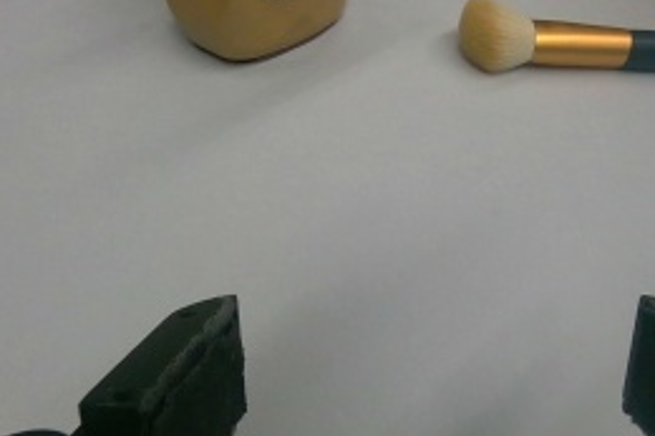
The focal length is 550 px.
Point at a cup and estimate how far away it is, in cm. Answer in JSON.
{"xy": [255, 21], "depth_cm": 22.9}
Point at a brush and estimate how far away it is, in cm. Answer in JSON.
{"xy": [623, 46], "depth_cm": 24.6}
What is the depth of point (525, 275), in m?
0.192
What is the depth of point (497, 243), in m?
0.199
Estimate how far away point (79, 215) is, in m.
0.195
